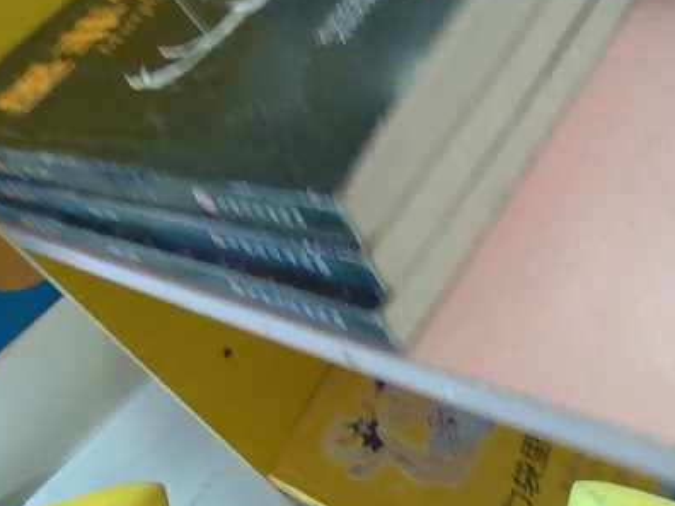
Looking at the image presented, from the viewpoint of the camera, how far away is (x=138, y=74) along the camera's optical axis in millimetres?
191

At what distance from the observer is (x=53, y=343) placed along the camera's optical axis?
2.631 feet

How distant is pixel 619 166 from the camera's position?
0.477 feet

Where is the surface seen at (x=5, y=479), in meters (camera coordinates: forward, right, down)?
(0.815, -0.404, 0.277)

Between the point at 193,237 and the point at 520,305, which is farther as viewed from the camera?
the point at 193,237

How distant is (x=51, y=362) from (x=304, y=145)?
77.3 centimetres

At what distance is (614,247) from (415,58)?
0.054 m

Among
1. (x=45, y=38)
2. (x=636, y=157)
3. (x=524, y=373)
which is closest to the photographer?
(x=524, y=373)

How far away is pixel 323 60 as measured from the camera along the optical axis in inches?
5.69

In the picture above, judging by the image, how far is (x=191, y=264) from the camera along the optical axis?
17.5cm

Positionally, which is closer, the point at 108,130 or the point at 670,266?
the point at 670,266

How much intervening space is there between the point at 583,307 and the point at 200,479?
0.624 m

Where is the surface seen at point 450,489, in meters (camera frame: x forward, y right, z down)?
(0.351, 0.060, 0.126)

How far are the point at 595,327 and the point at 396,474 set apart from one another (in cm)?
27.6

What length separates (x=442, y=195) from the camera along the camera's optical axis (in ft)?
0.446

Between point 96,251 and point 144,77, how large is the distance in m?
0.062

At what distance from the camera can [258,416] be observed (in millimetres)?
401

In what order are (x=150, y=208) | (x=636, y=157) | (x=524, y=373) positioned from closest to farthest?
(x=524, y=373) → (x=636, y=157) → (x=150, y=208)

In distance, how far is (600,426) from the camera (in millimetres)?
110

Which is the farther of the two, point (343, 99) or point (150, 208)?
point (150, 208)

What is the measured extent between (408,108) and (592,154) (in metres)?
0.054

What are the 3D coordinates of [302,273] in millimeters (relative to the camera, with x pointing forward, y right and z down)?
(141, -7, 4)

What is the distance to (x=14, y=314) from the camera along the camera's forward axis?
0.764 metres
